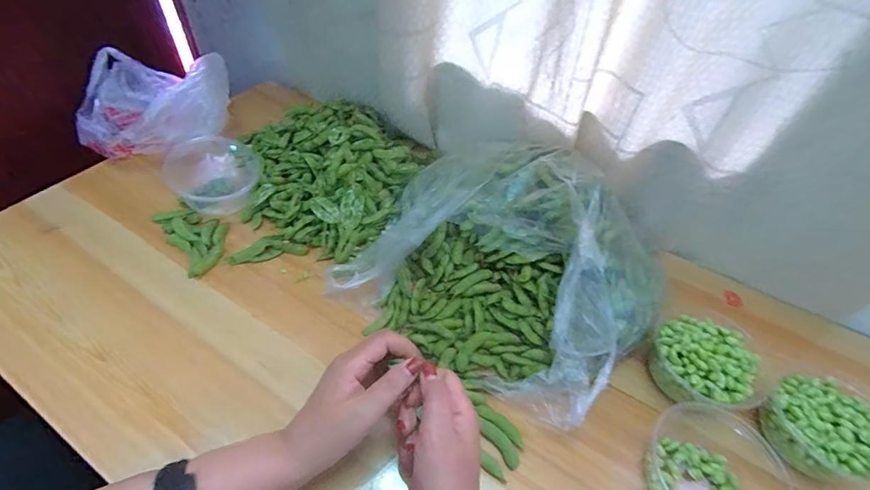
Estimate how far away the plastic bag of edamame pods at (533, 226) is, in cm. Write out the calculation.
Endpoints: (402, 194), (641, 338)
Actual size ≈ 33.0 cm
Apparent size = √((641 - 402)² + (338 - 194)²) = 279 px
Focal length ≈ 420 px
Depth = focal length · actual size / apparent size = 420 · 33.0 / 279 = 49.7 cm
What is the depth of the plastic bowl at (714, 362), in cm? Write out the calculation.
Endpoints: (647, 362), (762, 362)
Actual size ≈ 12.4 cm
Apparent size = 762 - 647 = 115 px
Depth = focal length · actual size / apparent size = 420 · 12.4 / 115 = 45.3 cm
